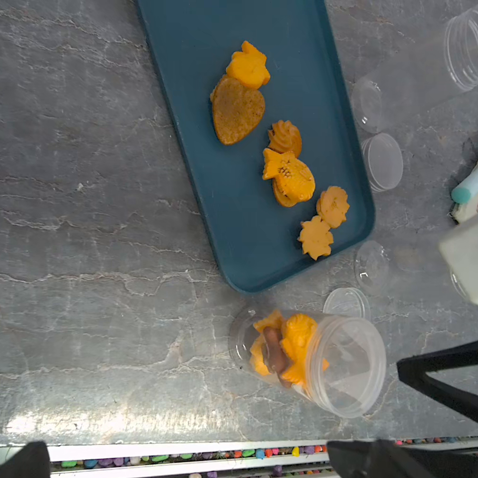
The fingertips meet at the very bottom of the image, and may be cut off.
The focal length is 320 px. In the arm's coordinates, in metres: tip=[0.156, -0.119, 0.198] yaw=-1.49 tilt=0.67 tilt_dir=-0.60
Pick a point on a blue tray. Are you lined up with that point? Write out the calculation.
Blue tray: at (194, 30)
Where the gripper would land if it went straight down: (100, 354)
Error right in the image: about 0.080 m
Error up in the image: about 0.272 m
Image right, in the arm's axes = (cos(yaw), sin(yaw)) = (cos(-1.49), sin(-1.49)) = (0.081, -0.997)
Image up, in the arm's axes = (-sin(yaw), cos(yaw)) = (0.997, 0.081)
Move = error right * image right + error up * image up = 0.080 * (0.081, -0.997) + 0.272 * (0.997, 0.081) = (0.278, -0.058) m
Goal = tip + move = (0.156, -0.119) + (0.278, -0.058) = (0.434, -0.177) m
Length of the move = sqrt(0.278^2 + (-0.058)^2) = 0.284 m
Lined up (within 0.02 m)? 0.284 >= 0.02, so no
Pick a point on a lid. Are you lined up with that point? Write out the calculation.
Lid: at (384, 162)
Where the gripper would land if it went straight down: (100, 354)
Error right in the image: about 0.332 m
Error up in the image: about 0.194 m
Image right, in the arm's axes = (cos(yaw), sin(yaw)) = (cos(-1.49), sin(-1.49)) = (0.081, -0.997)
Image up, in the arm's axes = (-sin(yaw), cos(yaw)) = (0.997, 0.081)
Move = error right * image right + error up * image up = 0.332 * (0.081, -0.997) + 0.194 * (0.997, 0.081) = (0.220, -0.315) m
Goal = tip + move = (0.156, -0.119) + (0.220, -0.315) = (0.376, -0.434) m
Length of the move = sqrt(0.220^2 + (-0.315)^2) = 0.384 m
Lined up (within 0.02 m)? 0.384 >= 0.02, so no
